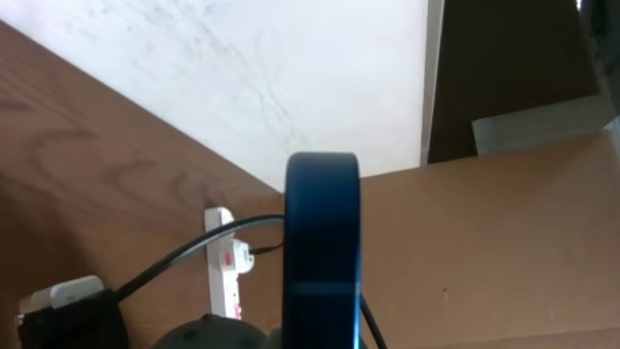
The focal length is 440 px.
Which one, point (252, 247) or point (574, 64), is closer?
point (252, 247)

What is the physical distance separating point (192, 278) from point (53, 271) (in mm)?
253

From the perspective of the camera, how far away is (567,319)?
35.30 inches

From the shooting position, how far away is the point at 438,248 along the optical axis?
39.44 inches

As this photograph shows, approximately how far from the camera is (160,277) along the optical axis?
52.8 centimetres

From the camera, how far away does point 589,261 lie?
90.8 centimetres

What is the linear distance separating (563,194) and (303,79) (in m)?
0.699

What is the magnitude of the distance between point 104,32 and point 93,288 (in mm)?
261

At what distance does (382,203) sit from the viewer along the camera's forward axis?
106.3cm

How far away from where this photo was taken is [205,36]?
43.9 centimetres

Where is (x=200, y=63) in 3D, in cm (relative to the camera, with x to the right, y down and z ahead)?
(-11.9, -12.0, 48.8)

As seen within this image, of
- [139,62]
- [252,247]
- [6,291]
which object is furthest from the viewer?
[252,247]

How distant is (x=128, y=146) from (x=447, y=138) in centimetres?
77.4

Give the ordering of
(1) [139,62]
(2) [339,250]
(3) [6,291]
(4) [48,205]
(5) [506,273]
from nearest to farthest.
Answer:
(2) [339,250] < (3) [6,291] < (4) [48,205] < (1) [139,62] < (5) [506,273]

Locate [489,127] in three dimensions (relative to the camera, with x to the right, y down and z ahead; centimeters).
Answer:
(43.5, -11.3, 108.1)

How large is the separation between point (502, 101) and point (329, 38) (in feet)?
2.270

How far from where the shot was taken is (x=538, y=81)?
0.977 m

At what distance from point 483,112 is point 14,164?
37.16 inches

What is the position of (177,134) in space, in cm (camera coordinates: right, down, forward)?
(-19.3, -5.8, 64.7)

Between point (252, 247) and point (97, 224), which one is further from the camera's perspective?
point (252, 247)

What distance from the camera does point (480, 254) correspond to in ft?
3.192

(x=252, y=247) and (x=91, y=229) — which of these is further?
(x=252, y=247)

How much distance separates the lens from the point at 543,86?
0.992 metres
